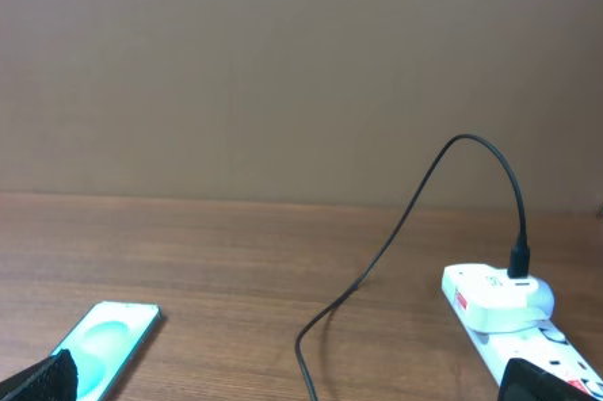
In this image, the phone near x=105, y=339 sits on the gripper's left.
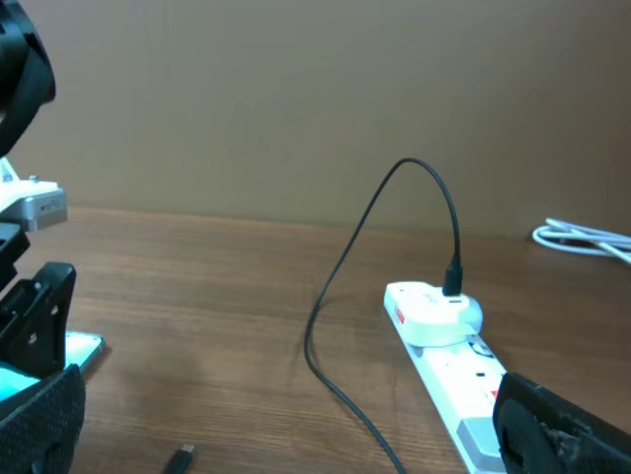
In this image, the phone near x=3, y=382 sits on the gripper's left.
